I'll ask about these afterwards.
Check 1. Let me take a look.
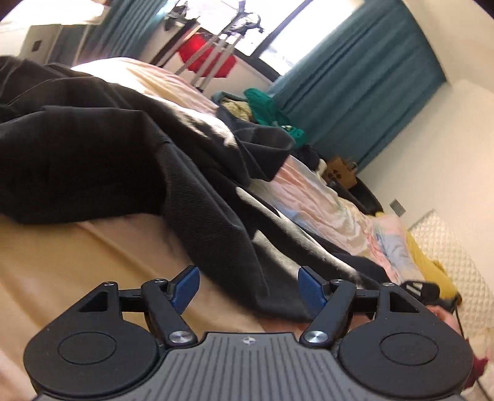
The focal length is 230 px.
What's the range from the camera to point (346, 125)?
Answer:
~6 feet
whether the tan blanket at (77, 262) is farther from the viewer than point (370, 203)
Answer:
No
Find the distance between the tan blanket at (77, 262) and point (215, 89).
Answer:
~6 feet
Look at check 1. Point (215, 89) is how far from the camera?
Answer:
~5 feet
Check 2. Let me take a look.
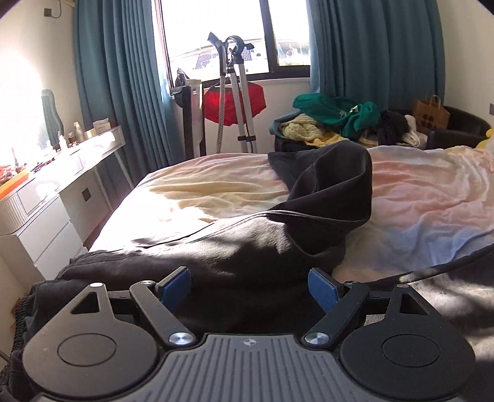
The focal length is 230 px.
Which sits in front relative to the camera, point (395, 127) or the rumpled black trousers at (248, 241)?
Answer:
The rumpled black trousers at (248, 241)
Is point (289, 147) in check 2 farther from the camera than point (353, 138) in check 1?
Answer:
No
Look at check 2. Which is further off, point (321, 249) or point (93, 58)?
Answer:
Point (93, 58)
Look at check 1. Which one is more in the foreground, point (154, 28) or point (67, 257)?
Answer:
Point (67, 257)
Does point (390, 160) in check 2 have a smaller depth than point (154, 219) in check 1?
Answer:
No
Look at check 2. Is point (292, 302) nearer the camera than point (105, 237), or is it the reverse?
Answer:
Point (292, 302)
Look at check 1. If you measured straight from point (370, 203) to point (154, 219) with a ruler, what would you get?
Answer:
~7 feet
